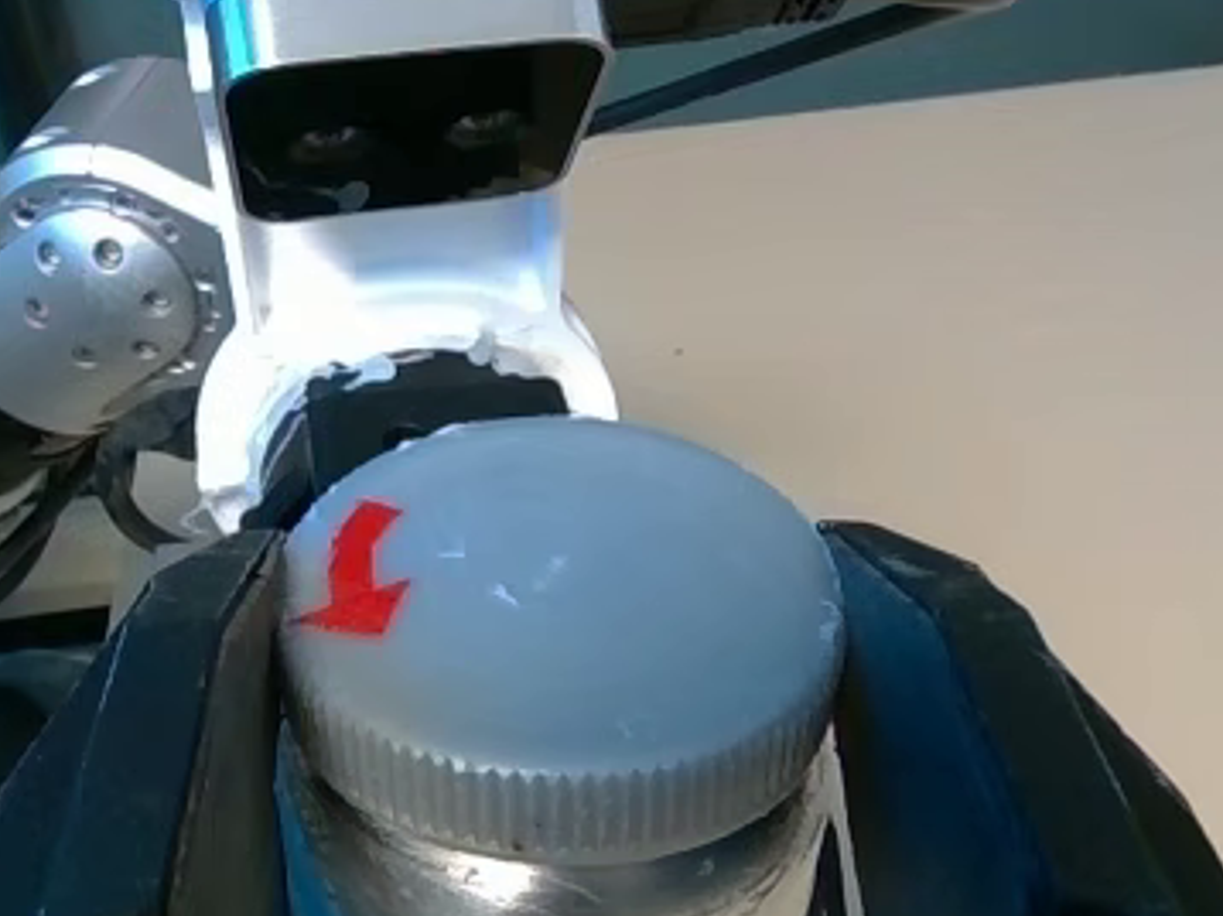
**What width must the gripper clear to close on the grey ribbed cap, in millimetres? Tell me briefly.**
Something like 48 millimeters.

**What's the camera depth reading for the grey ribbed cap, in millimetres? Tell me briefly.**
Looks like 118 millimeters.

